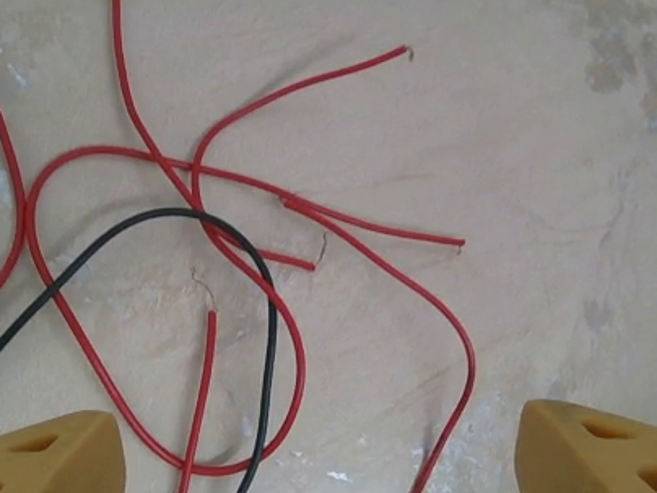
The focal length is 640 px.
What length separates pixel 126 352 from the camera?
0.232 meters

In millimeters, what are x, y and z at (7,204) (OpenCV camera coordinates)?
(-116, -15, 224)

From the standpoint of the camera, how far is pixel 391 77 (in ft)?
1.069

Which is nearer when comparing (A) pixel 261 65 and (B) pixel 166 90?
(B) pixel 166 90

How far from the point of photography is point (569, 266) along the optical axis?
0.354 metres

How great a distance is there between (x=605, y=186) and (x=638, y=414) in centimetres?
13.1

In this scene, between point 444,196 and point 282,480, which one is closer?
point 282,480

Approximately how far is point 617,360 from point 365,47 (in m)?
0.217

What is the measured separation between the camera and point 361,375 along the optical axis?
276mm

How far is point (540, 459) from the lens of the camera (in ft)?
0.292

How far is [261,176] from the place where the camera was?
0.276 m

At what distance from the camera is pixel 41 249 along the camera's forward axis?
0.741ft

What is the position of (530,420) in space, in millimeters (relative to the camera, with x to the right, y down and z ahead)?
(28, 24, 91)

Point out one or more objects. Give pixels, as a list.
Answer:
- leftover black cable (270, 352)

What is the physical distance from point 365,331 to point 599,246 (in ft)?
0.554

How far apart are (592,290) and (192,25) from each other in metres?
0.255

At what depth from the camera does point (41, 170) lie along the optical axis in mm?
232

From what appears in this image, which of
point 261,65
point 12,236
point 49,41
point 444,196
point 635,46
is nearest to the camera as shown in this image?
point 12,236
